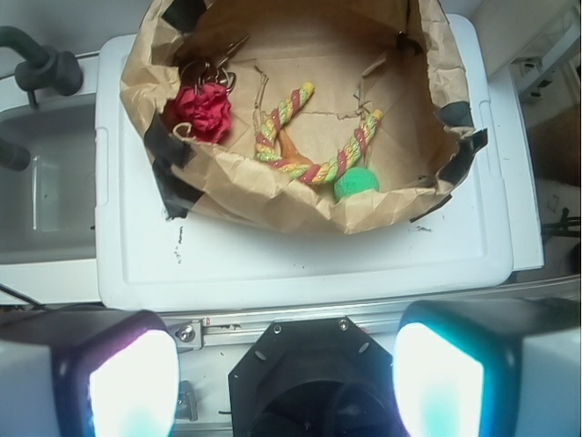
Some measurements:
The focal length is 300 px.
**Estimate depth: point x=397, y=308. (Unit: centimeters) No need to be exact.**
32cm.

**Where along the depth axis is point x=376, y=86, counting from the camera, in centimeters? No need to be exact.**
Point x=376, y=86 sits about 32cm away.

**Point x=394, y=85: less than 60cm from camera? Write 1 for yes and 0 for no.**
1

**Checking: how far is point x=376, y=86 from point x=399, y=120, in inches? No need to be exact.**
The distance is about 2in.

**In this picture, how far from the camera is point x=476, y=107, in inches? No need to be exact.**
The depth is 13in.

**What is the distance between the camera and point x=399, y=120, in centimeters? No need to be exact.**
Roughly 32cm from the viewpoint.

